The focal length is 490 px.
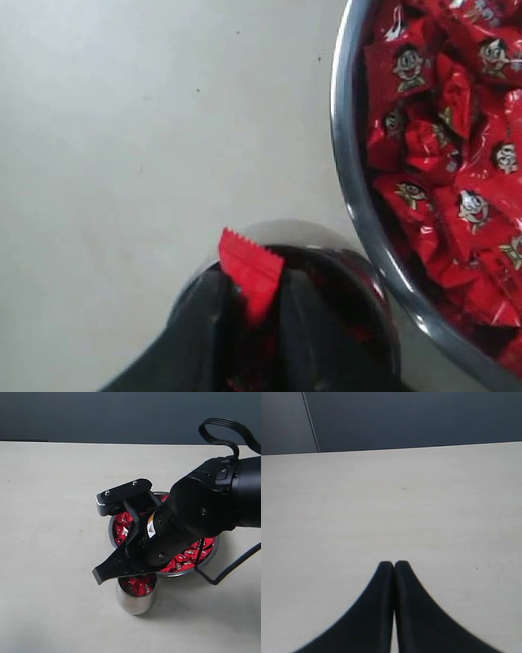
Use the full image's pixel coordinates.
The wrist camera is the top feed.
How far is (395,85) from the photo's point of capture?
6.99 inches

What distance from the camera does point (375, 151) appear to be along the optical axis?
0.187 meters

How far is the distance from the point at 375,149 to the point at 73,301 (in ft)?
0.502

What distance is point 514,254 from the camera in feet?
0.584

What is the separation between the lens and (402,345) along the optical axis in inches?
8.25

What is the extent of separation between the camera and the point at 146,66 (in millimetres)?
228

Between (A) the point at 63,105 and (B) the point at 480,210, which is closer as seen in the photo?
(B) the point at 480,210

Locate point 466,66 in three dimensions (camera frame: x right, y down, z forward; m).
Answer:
(0.079, -0.050, 0.188)

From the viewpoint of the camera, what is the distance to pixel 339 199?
0.706ft

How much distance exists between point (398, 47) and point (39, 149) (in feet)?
0.552

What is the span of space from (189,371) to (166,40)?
7.22 inches

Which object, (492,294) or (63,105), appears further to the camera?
(63,105)

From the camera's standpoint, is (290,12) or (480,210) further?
(290,12)

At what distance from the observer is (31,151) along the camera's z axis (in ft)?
0.768

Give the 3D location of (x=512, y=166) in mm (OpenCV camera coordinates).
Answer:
(92, -11, 183)

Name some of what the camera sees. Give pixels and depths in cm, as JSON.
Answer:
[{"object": "steel bowl", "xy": [345, 158], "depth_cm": 17.6}]

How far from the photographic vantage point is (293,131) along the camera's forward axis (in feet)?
0.716

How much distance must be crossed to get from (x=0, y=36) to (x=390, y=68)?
187 millimetres
